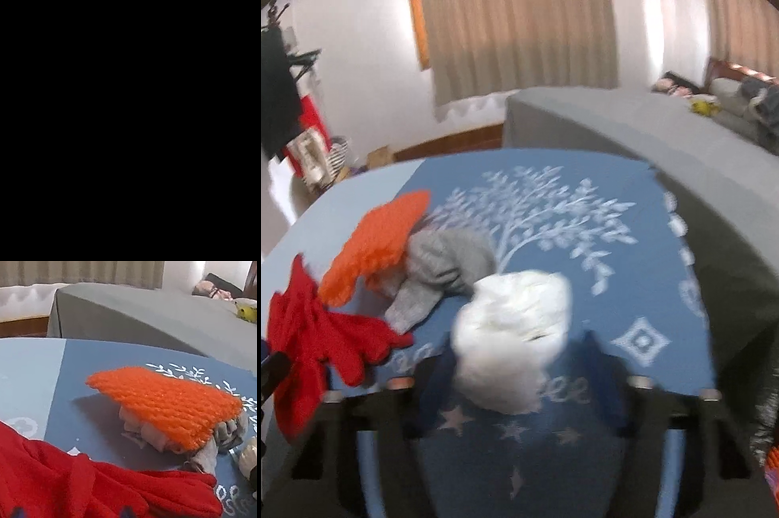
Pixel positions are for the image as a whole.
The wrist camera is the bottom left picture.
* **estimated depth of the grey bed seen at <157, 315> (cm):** 99.7
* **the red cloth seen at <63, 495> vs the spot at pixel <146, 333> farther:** spot at pixel <146, 333>
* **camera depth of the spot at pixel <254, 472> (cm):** 18.4
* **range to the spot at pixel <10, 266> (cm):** 166.3
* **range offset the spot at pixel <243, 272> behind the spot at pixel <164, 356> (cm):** 223.2
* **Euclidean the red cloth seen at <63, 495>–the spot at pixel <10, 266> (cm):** 198.5
